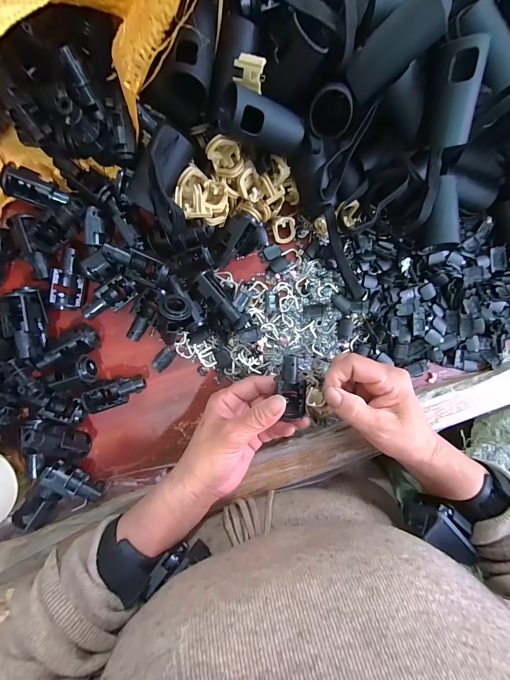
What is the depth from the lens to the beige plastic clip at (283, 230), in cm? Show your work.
Edge pixels: (283, 216), (283, 244)
Actual span across the line of sight ≈ 2.8 cm
Apparent span = 244 - 216 = 28 px
Focal length ≈ 280 px
Distance = focal length * actual span / apparent span = 280 * 2.8 / 28 = 28.0 cm
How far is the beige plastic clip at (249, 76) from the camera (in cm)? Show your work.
Edge pixels: (252, 54), (247, 88)
Actual span across the line of sight ≈ 2.4 cm
Apparent span = sqrt((252 - 247)^2 + (88 - 54)^2) = 34 px
Distance = focal length * actual span / apparent span = 280 * 2.4 / 34 = 19.8 cm
